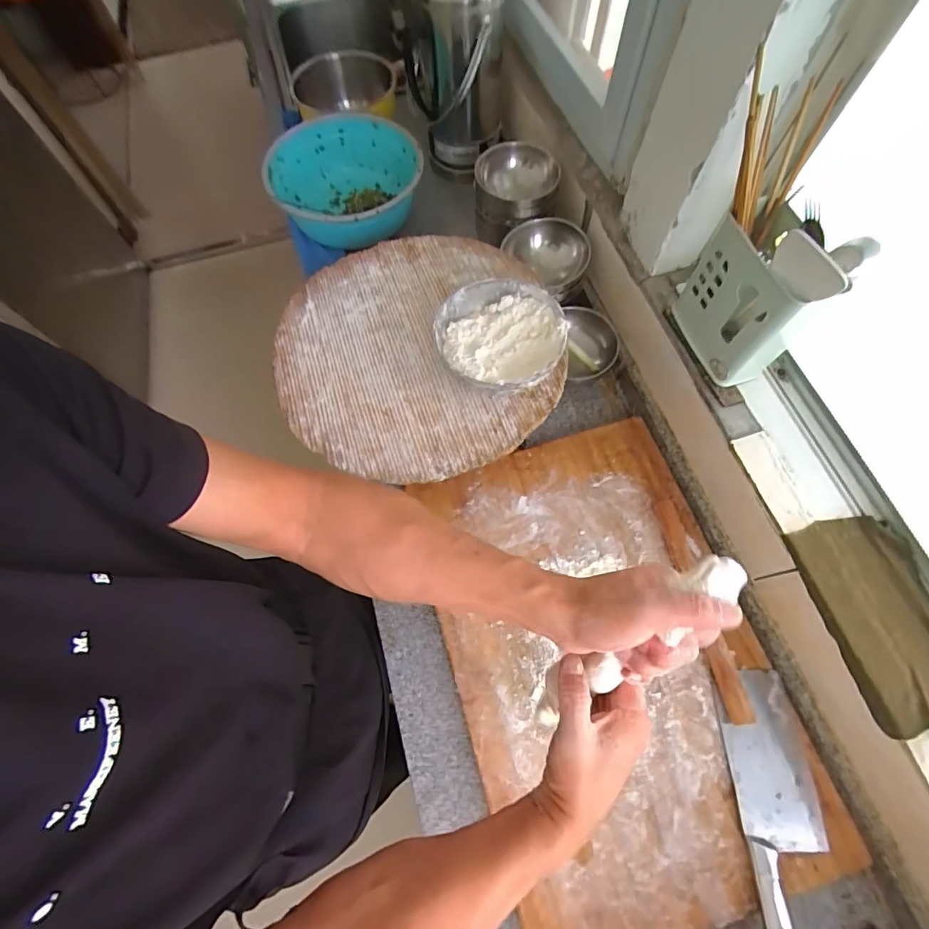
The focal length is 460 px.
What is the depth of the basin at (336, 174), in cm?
91.8
